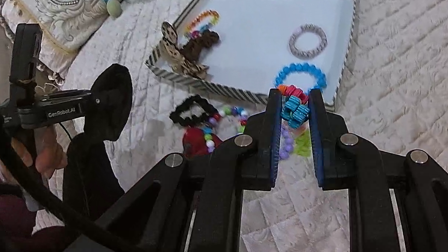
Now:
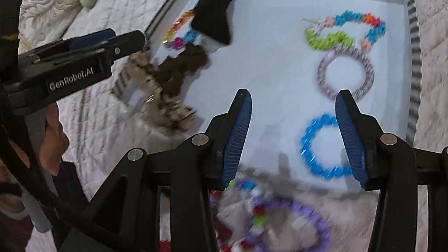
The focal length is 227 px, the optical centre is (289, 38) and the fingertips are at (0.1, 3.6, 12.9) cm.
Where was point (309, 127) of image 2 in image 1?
[281, 71]
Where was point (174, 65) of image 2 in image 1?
[196, 41]
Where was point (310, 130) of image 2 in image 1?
[283, 73]
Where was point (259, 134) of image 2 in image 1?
[248, 78]
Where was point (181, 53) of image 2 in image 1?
[199, 37]
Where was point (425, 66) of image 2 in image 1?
[365, 35]
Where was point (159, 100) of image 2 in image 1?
[182, 64]
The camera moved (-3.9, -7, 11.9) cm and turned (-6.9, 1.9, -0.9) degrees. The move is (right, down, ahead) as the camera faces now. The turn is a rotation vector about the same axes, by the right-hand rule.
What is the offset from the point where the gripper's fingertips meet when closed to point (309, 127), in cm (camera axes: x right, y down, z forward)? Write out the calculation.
Match in image 1: (281, 71)
Lens distortion: small
Without the rotation = (281, 71) rotated by (6.9, -1.9, 0.9) degrees = (273, 43)
Shift in y = 43 - 127 = -84 px
Pixels from centre = 43 - 38 = 5 px
Depth = (focal length * move down - pixels from centre * move ahead) / shift = (227 * (-7) - 5 * 11.9) / (-84) = (-1589 - 59.5) / (-84) = -1648.5 / (-84) = 19.6 cm
Right of the camera ≈ 1.8 cm
Down from the camera ≈ 8.1 cm
Offset = (right, down, depth) - fingertips = (1.8, 8.1, 19.6) - (0.1, 3.6, 12.9) = (1.7, 4.5, 6.7) cm
Between the fingers? no
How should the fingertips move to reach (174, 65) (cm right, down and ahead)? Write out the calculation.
Match in image 1: (196, 41)
Lens distortion: large, but it mostly cancels out here
Without the rotation = (196, 41) rotated by (6.9, -1.9, 0.9) degrees = (187, 12)
Shift in y = 12 - 65 = -53 px
Pixels from centre = 12 - 38 = -26 px
Depth = (focal length * move down - pixels from centre * move ahead) / shift = (227 * (-7) - (-26) * 11.9) / (-53) = (-1589 - (-309.4)) / (-53) = -1279.6 / (-53) = 24.1 cm
Right of the camera ≈ -13.4 cm
Down from the camera ≈ 3.2 cm
Offset = (right, down, depth) - fingertips = (-13.4, 3.2, 24.1) - (0.1, 3.6, 12.9) = (-13.5, -0.4, 11.2) cm
Between the fingers? no
